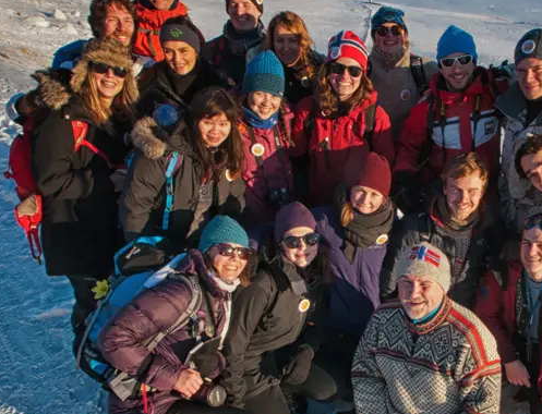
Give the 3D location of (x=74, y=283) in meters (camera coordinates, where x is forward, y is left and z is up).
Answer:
(3.39, 1.12, -0.43)

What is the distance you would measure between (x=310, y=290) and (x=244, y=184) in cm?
74

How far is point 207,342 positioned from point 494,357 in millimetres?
1213

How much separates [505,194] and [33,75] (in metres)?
2.72

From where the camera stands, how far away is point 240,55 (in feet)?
13.7

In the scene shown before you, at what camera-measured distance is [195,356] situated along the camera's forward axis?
8.40ft

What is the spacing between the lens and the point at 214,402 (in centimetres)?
261

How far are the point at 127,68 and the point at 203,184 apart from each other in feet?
2.59

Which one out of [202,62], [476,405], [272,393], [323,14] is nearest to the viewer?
[476,405]

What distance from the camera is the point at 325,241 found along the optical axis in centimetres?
292

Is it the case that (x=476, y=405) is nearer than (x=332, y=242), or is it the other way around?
(x=476, y=405)

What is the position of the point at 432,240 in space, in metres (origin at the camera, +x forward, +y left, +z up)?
(2.81, -0.80, -0.16)

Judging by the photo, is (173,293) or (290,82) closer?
(173,293)

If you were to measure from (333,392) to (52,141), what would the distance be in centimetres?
193

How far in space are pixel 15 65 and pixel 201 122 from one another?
5.80m

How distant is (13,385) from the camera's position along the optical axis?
3.14 meters

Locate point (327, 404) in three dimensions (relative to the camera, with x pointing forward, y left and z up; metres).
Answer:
(3.13, -0.31, -1.05)

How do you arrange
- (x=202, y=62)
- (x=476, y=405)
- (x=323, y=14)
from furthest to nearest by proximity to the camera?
(x=323, y=14) > (x=202, y=62) > (x=476, y=405)

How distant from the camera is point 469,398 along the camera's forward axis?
2.39m

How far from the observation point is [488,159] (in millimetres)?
3339

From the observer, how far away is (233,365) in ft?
8.71

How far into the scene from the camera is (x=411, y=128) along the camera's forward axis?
3.39m
